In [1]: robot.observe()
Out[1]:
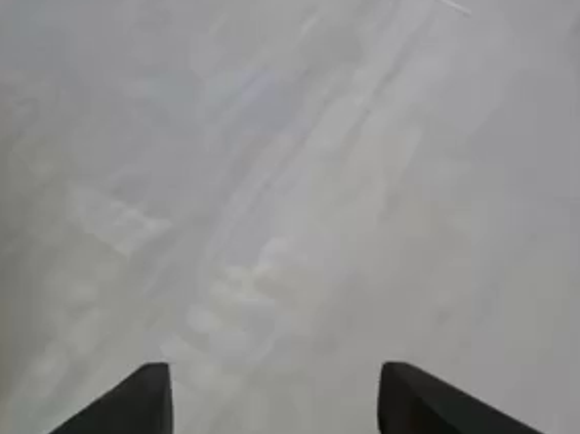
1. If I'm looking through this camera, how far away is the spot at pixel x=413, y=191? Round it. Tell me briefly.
About 20 centimeters.
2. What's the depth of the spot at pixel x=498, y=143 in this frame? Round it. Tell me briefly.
It's 21 centimeters away.
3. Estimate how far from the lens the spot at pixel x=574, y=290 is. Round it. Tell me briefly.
19 centimeters, roughly.
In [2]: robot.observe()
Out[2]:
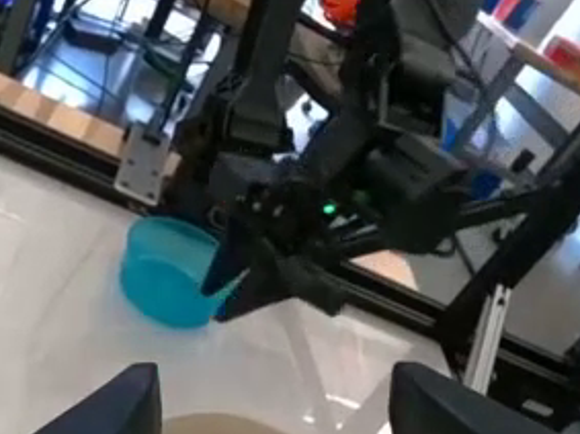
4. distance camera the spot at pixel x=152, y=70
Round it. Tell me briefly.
Depth: 325 centimeters.
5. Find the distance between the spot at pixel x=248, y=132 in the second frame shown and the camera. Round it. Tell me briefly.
It's 68 centimeters away.
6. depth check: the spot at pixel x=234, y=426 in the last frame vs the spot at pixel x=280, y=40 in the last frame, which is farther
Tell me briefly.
The spot at pixel x=280, y=40 in the last frame, I'd say.
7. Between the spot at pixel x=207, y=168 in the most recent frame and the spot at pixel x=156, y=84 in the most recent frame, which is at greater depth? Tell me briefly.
The spot at pixel x=156, y=84 in the most recent frame is the farther one.
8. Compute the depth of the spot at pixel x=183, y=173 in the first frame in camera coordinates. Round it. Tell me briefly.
19 centimeters.
